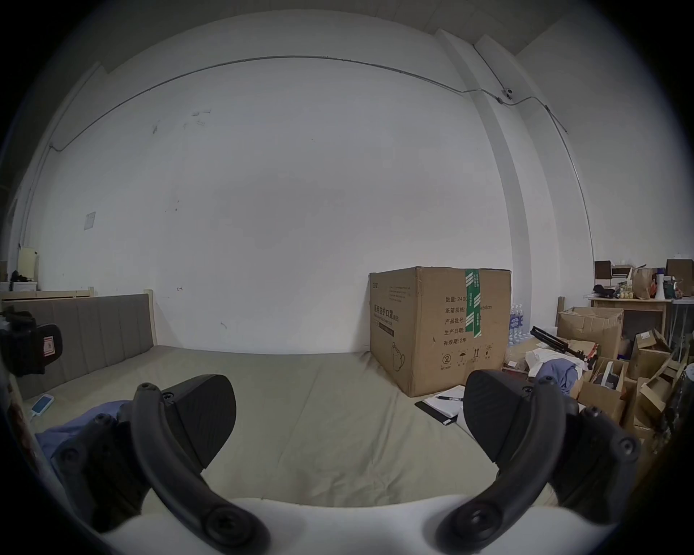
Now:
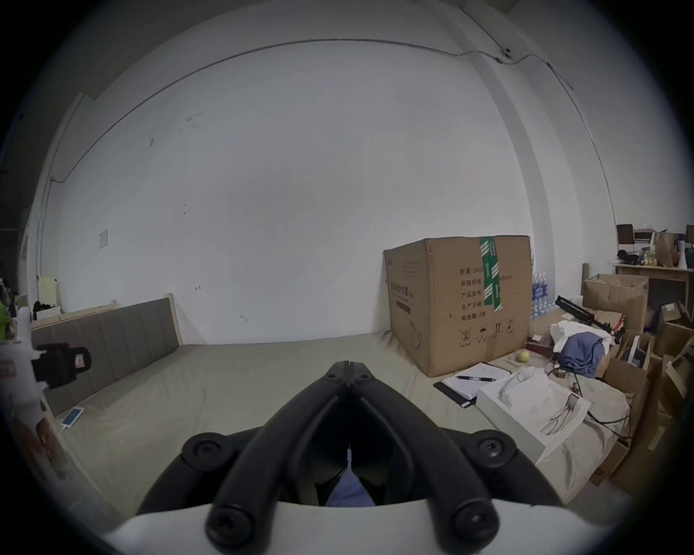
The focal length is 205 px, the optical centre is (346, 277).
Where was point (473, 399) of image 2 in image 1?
[454, 417]
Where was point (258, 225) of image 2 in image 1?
[249, 233]
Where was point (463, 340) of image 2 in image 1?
[444, 363]
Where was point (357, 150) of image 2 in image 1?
[355, 173]
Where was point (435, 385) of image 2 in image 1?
[416, 404]
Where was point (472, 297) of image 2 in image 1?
[455, 323]
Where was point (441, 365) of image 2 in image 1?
[422, 386]
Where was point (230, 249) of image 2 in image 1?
[217, 253]
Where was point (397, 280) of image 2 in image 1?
[381, 303]
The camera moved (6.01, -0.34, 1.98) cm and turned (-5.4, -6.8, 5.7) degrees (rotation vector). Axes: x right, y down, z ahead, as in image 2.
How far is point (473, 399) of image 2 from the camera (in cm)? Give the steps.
Match in image 1: (454, 417)
Lens distortion: too large to triangulate
Depth ≈ 46.3 cm
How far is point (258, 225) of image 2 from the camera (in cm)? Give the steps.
Match in image 1: (249, 233)
Lens distortion: too large to triangulate
Depth ≈ 118.1 cm
